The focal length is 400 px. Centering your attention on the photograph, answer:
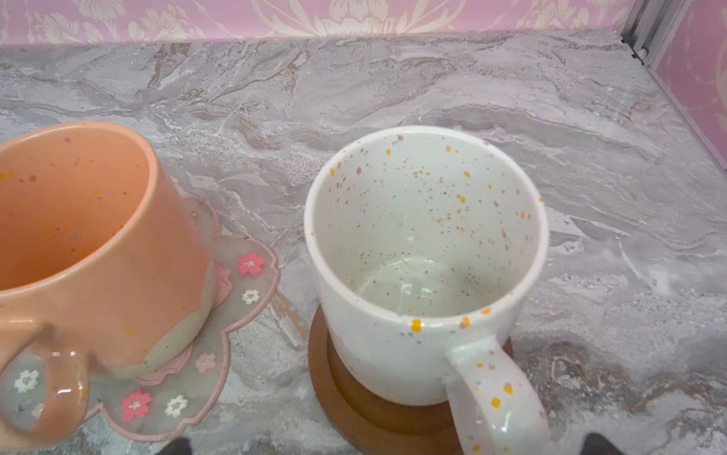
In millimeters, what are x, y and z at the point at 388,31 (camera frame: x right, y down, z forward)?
(30, -209, 461)

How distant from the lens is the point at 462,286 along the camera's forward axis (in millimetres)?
225

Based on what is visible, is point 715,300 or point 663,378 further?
point 715,300

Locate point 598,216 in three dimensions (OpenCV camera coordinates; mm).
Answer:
(165, -7, 275)

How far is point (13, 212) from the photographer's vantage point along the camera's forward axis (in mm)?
202

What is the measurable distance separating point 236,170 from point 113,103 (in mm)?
155

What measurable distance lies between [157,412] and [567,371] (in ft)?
0.708

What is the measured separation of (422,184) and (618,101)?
0.869 ft

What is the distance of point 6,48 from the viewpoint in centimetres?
44.4

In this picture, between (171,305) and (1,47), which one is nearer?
(171,305)

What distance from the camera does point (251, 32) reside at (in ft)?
1.529

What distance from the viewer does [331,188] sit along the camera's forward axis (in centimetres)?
16.7

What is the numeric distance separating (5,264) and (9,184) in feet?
0.116

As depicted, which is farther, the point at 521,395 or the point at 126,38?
the point at 126,38

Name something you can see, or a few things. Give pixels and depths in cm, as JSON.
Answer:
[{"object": "speckled white cup", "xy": [421, 262], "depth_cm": 23.7}]

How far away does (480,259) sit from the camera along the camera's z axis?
0.206 meters

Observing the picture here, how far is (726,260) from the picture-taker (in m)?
0.248

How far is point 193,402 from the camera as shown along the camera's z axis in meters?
0.215
